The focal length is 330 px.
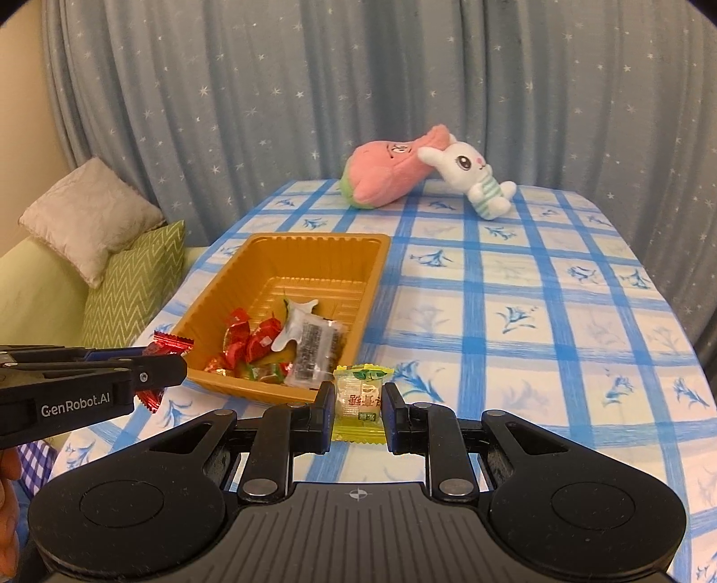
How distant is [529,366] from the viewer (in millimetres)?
332

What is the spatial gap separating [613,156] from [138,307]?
4.528 feet

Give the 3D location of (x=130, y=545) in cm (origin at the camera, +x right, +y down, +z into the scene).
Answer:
(-3.6, 3.7, 3.4)

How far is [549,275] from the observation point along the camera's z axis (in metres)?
0.442

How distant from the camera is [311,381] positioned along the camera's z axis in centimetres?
32.0

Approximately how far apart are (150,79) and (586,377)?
1.351 m

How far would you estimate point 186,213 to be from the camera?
3.621 feet

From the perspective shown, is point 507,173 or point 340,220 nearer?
point 340,220

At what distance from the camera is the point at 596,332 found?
0.351m

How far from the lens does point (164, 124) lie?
0.878 metres

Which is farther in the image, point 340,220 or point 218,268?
point 340,220

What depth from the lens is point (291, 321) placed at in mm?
383

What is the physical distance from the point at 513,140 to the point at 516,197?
0.165 m

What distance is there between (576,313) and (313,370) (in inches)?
13.56

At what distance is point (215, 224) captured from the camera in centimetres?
111.8

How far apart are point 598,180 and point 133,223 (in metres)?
1.486

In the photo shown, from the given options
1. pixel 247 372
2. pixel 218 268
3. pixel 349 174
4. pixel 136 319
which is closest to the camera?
pixel 247 372

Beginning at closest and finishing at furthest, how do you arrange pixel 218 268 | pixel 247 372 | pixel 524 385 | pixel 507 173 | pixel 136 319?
pixel 524 385
pixel 247 372
pixel 218 268
pixel 507 173
pixel 136 319

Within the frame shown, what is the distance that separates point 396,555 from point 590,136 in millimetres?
975

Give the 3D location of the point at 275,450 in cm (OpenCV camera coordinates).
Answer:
(-1.9, 3.2, 7.0)

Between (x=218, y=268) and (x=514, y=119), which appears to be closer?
(x=218, y=268)

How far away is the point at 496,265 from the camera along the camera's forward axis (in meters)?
0.473

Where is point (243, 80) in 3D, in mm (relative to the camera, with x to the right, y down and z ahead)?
(-321, -642, 738)
